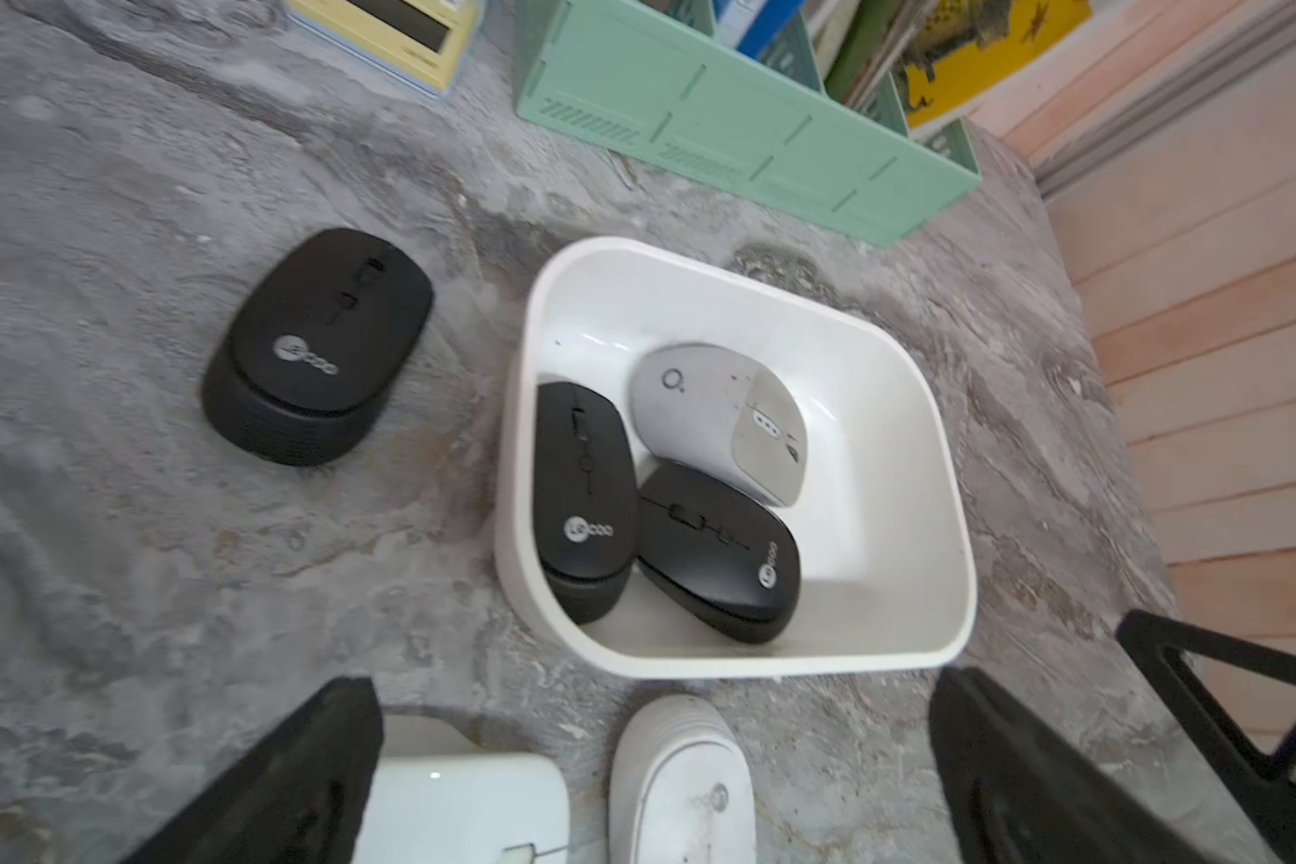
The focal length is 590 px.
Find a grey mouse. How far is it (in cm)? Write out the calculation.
Position in the image: (725, 421)
Endpoints: (632, 375), (806, 451)
Span in the image = sqrt((806 - 632)^2 + (451 - 375)^2) = 190 px
True span ≈ 10.1 cm
Distance from the camera = focal length * true span / span in the image = 590 * 10.1 / 190 = 31.4 cm
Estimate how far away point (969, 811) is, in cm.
8.4
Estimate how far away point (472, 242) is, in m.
0.297
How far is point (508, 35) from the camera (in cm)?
36.0
